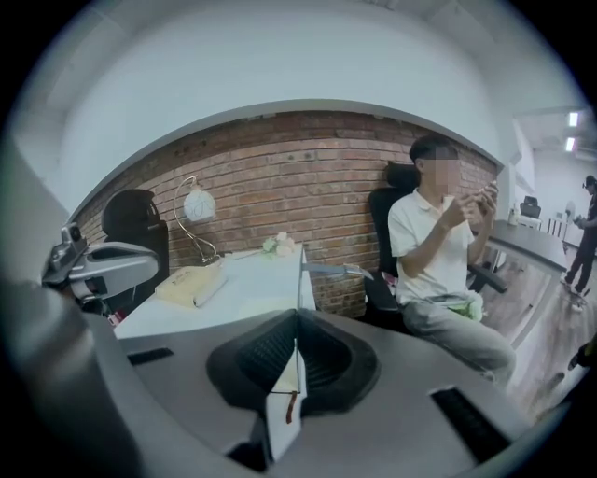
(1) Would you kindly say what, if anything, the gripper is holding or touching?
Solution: The gripper appears to be holding a thin, white, pointed object with a dark red strip on it.
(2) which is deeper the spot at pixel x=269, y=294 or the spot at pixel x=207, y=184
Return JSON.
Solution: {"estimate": "spot at pixel x=207, y=184"}
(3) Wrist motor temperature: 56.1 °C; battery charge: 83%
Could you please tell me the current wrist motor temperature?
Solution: The wrist motor temperature is 56.1 °C.
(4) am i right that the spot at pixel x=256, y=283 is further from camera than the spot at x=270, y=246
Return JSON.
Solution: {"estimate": false}
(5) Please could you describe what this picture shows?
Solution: A wide-angle view of an office-like room shows a person in a light shirt sitting in a black chair by a brick wall, with a white desk to one side, another person standing in the background at the right, and the gripper in the foreground.
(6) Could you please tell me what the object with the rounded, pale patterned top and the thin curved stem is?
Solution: It is a lamp.
